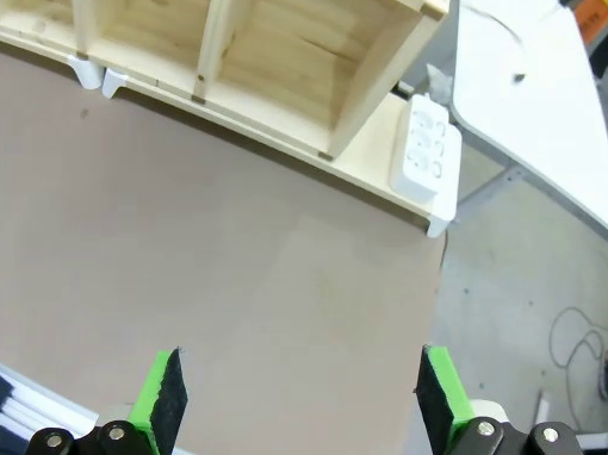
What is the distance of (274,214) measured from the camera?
1.943ft

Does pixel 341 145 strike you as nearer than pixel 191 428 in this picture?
No

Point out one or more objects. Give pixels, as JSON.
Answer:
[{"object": "cable", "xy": [516, 75]}]

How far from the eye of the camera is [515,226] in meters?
2.062

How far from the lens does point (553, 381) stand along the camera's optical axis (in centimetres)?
179.6

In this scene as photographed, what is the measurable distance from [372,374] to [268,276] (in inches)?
7.54

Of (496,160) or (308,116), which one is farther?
(496,160)

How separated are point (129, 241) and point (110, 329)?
114mm

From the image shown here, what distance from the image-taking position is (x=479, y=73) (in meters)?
0.932

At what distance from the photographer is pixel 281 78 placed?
1.982 ft

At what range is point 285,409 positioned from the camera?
49.6 centimetres

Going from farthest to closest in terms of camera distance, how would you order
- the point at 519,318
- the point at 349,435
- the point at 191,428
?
the point at 519,318
the point at 349,435
the point at 191,428

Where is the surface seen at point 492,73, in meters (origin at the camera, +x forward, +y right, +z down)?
(0.960, 0.472, -0.386)

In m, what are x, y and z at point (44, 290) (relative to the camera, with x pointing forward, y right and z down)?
(0.452, -0.313, 0.074)

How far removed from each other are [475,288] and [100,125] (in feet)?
5.569

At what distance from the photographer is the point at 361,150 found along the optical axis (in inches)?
24.46

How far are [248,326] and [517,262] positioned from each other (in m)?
1.851

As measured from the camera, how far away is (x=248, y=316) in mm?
526
